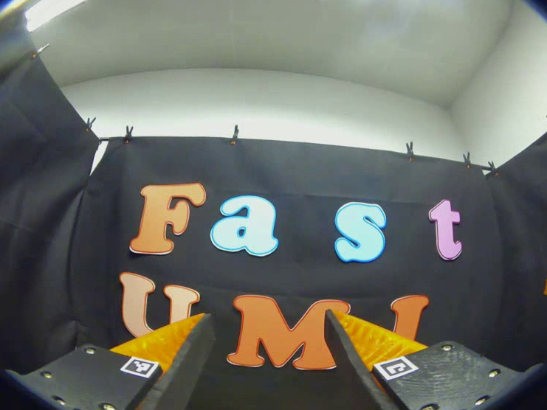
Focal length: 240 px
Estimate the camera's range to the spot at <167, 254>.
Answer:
Its depth is about 54.3 cm.
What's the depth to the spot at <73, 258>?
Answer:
It's 47.0 cm away.
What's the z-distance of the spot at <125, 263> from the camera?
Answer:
About 54.5 cm from the camera.
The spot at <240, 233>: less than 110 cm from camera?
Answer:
Yes
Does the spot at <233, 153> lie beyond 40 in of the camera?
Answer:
No
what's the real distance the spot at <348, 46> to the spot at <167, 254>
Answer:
Just about 167.3 cm.
